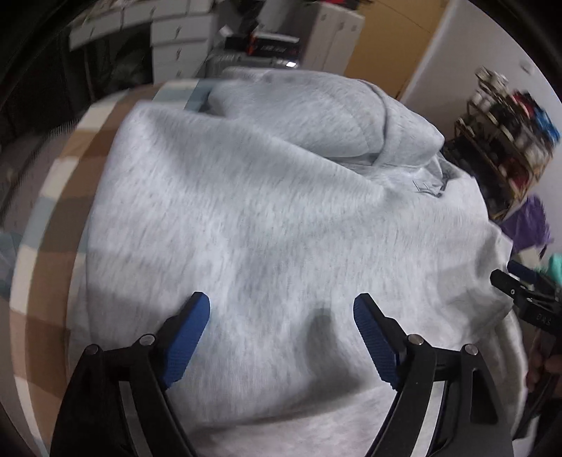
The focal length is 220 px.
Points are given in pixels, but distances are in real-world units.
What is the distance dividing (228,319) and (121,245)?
0.243 feet

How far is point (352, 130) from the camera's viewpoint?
15.4cm

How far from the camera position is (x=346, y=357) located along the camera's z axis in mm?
105

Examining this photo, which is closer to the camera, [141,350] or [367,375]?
[141,350]

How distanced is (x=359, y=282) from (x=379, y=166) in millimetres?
124

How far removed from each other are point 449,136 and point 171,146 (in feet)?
6.02

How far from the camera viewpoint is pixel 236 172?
0.13m

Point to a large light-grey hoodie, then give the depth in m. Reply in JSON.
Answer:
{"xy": [263, 193], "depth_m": 0.131}

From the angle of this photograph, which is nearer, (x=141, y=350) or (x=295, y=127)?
(x=141, y=350)

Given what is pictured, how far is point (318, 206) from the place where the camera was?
0.455 feet

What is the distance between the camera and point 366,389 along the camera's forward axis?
0.10 metres

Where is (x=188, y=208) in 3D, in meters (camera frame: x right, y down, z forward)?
(-0.054, -0.019, 0.120)

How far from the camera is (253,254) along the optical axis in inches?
4.90

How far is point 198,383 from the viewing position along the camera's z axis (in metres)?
0.09

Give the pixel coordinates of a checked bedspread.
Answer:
(53,228)

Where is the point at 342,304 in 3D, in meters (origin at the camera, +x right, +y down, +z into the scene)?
(0.038, 0.039, 0.123)

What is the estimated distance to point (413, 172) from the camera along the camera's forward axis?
0.21m

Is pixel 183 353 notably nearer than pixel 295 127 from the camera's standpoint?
Yes
